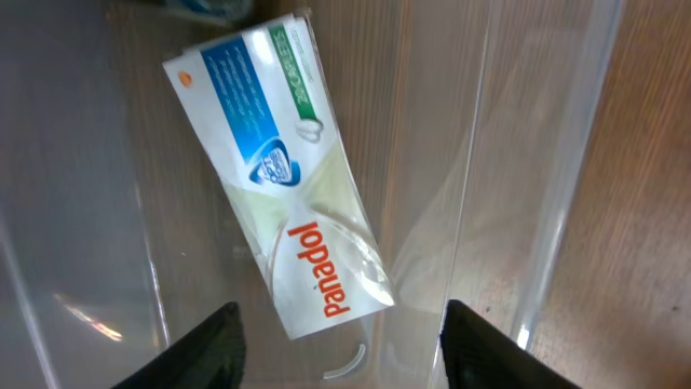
In the gripper's own frame, where vertically is the container located at (464, 79) compared with the gripper's line of pointing? 5.0 centimetres up
The container located at (464, 79), left or right of the fingertips, and how much? 5.3 centimetres right
Would the gripper still be short of the container located at (464, 79) after advancing 3.8 centimetres in the direction it points? yes
